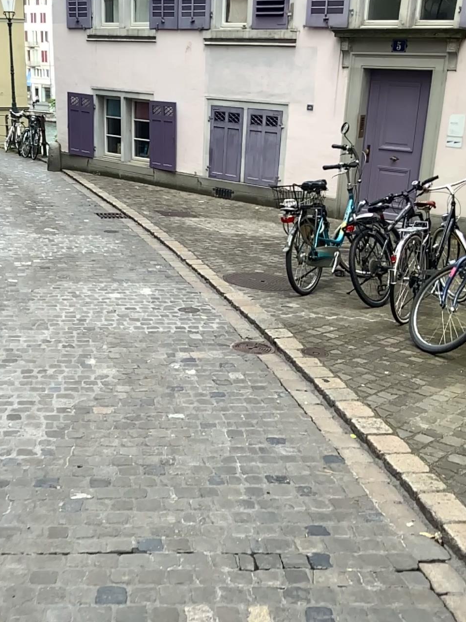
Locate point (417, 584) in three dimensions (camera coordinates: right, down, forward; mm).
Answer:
(638, 948, 2697)

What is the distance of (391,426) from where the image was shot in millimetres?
4053

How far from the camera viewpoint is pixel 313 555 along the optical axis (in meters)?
2.84

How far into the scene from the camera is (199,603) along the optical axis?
248cm

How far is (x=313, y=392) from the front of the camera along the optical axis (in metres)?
4.53

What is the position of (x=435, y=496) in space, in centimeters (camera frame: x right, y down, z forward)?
(85, 78, 328)

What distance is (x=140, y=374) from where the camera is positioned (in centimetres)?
465

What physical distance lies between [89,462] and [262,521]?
0.87 m

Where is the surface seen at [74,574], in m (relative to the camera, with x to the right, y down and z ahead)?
(-0.53, 0.89, 2.58)

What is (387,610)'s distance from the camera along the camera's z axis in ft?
8.32

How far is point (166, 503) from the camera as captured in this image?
314 centimetres

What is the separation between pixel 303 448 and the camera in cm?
380

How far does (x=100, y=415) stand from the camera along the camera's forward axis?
3990mm
